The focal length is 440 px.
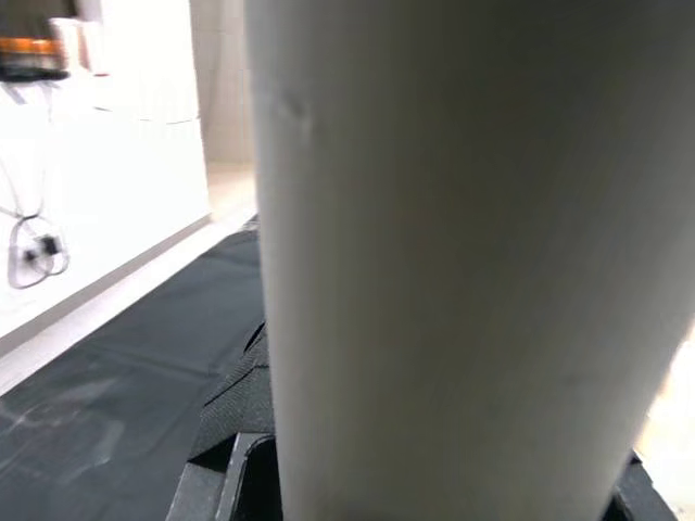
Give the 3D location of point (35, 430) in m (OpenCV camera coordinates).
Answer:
(-0.255, 0.141, 0.351)

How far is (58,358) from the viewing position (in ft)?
1.404

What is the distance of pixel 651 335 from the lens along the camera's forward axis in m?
0.050

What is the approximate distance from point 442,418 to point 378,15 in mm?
45

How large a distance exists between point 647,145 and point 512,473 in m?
0.042

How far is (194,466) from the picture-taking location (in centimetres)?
6.2

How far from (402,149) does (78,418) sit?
426 mm

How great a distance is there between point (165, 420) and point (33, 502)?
98mm

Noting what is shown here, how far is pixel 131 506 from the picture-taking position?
301mm

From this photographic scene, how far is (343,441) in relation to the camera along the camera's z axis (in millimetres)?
57

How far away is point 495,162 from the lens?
41 millimetres

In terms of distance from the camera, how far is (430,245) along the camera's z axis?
4.4 centimetres

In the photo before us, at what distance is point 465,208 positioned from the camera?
42 millimetres

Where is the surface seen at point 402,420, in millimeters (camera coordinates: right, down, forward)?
(7, 20, 54)

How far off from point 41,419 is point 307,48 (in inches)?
17.20

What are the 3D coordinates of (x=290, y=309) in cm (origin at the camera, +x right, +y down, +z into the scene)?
(-0.7, 0.7, 5.4)

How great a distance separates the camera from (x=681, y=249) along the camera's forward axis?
46 millimetres

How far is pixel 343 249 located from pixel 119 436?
388 mm
